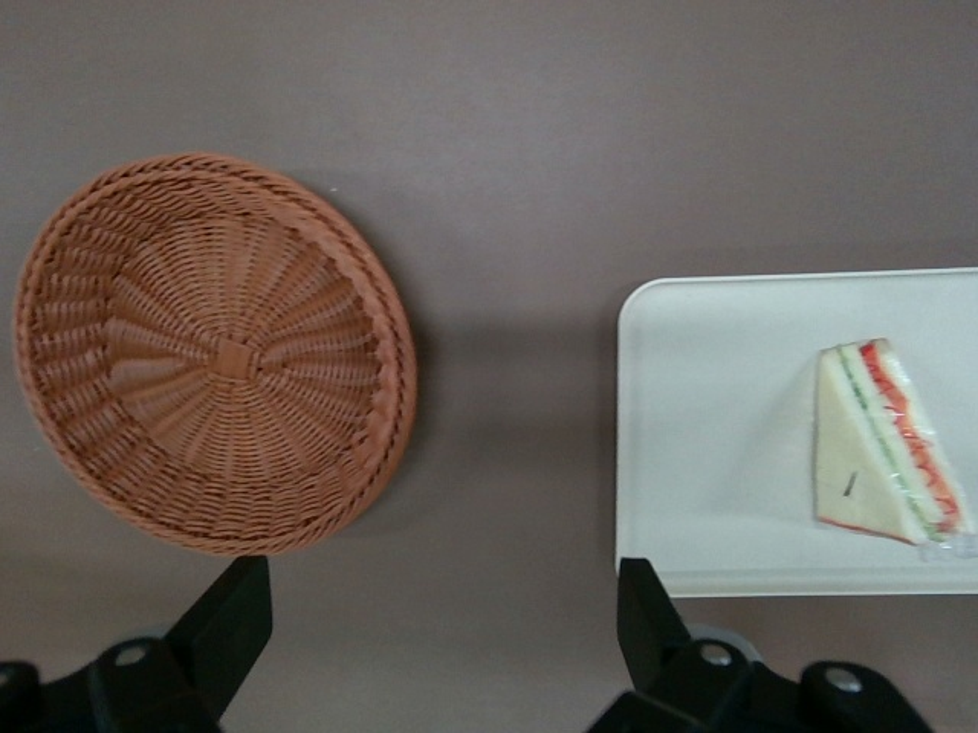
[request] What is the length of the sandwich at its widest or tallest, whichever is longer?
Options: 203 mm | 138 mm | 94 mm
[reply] 138 mm
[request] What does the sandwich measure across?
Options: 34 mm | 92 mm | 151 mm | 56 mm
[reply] 92 mm
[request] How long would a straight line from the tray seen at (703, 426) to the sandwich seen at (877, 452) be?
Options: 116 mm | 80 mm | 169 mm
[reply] 116 mm
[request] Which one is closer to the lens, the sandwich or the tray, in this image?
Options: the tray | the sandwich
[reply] the sandwich
